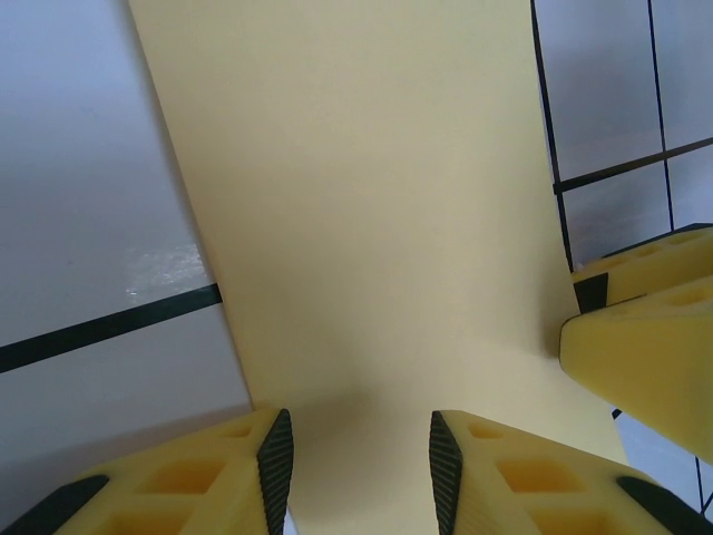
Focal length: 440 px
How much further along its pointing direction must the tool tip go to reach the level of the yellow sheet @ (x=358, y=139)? 42 millimetres
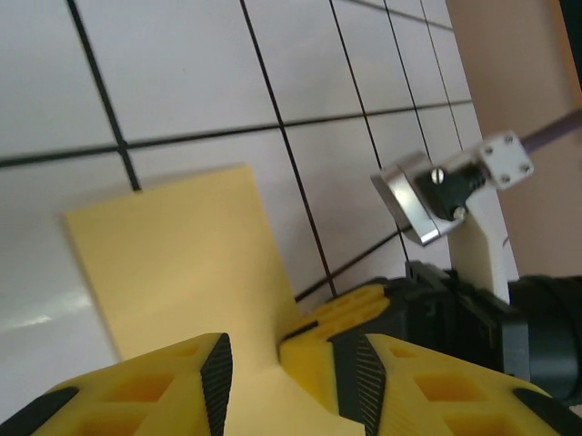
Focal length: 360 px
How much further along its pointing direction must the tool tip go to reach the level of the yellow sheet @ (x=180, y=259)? 67 millimetres
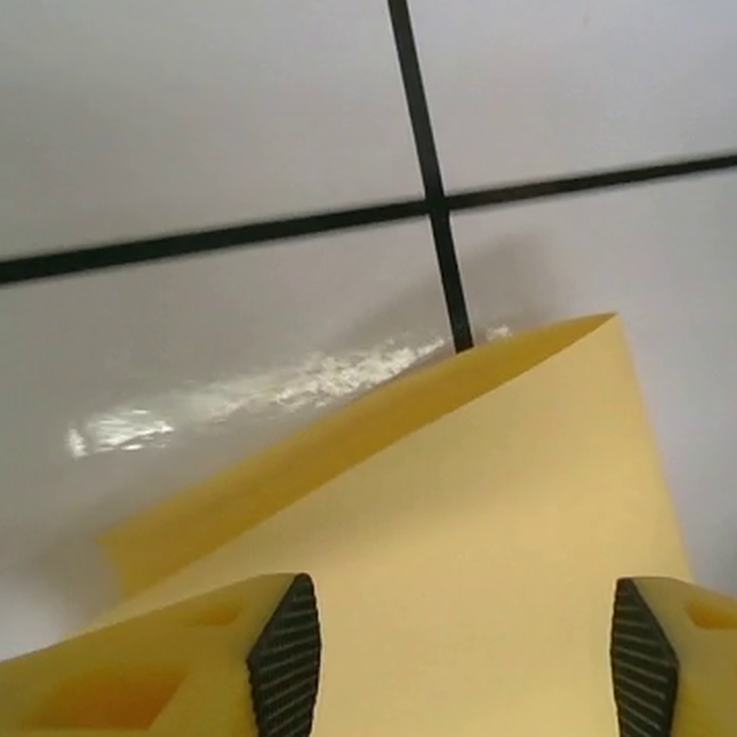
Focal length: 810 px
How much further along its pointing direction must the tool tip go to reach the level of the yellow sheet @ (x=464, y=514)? 45 millimetres
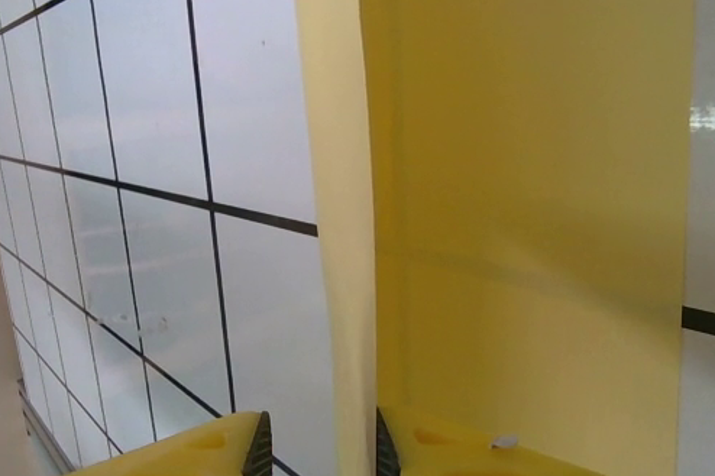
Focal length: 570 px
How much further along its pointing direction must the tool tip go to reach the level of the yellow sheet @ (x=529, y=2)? 49 millimetres
